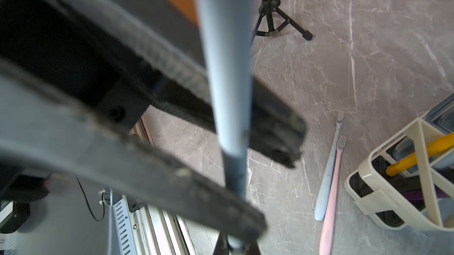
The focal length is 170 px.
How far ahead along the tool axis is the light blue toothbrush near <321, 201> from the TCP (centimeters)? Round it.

~14 cm

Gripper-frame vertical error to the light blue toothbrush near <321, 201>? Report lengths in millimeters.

down by 112 mm

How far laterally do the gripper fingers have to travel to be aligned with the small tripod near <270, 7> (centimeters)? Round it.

right by 7 cm

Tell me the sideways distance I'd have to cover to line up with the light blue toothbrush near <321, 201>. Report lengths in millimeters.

right by 132 mm

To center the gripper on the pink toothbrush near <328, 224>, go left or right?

right

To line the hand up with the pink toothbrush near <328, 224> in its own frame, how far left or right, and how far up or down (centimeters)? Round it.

right by 14 cm, down by 13 cm

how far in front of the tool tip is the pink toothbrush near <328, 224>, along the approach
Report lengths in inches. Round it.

~4 in

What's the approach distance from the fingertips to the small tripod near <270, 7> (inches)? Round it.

~16 in

